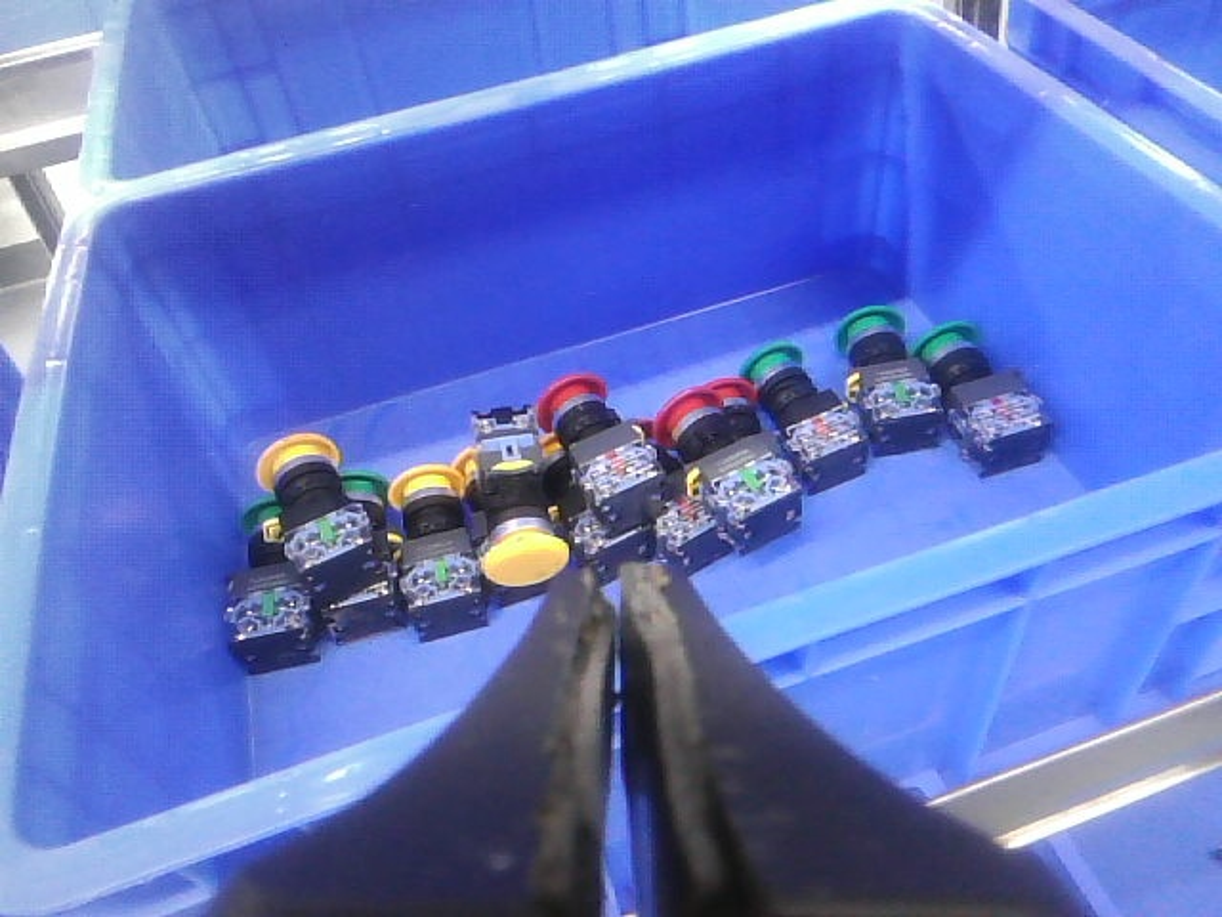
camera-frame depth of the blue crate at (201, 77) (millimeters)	692
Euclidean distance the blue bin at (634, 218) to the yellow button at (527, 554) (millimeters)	205
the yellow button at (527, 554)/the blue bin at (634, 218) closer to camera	yellow button
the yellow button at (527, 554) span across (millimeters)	37
